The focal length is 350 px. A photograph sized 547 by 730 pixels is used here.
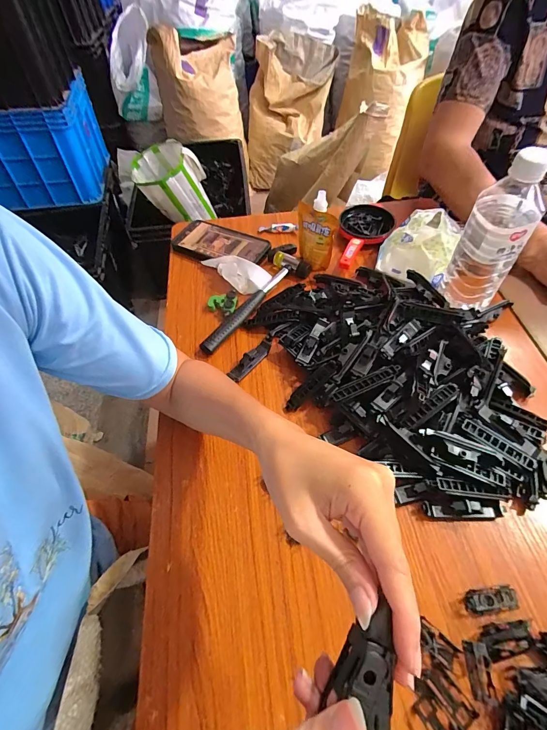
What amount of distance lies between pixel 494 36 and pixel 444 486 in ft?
2.174

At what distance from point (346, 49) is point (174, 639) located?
2.443 meters

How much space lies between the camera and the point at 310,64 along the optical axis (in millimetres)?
1752

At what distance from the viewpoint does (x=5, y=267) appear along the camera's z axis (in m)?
0.227

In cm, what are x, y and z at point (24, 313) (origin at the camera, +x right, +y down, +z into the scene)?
(-17.1, -3.5, 24.4)

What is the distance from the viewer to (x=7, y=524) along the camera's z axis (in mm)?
245

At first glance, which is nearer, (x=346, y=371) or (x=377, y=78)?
(x=346, y=371)

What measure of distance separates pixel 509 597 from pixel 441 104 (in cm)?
69.4

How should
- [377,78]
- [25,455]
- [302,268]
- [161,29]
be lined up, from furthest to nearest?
[377,78] → [161,29] → [302,268] → [25,455]

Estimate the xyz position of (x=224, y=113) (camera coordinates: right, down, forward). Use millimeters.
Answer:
(-213, -1101, 1557)

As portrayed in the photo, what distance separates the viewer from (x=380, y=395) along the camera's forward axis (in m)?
0.391

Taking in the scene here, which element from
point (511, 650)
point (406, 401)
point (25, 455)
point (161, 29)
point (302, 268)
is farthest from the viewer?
point (161, 29)

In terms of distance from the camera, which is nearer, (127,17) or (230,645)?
(230,645)

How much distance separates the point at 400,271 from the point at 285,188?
111.9 cm

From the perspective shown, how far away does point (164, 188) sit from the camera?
1078 mm

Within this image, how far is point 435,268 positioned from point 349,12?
197.9 centimetres

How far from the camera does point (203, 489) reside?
0.381 m

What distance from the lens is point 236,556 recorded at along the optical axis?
34.4 centimetres

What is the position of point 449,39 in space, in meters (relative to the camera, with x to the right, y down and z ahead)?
(0.820, -1.511, 1.650)

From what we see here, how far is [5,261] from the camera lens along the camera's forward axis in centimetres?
22.6

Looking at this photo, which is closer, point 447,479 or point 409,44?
point 447,479

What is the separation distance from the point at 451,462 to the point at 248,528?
214 millimetres

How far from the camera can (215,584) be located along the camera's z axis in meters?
0.331
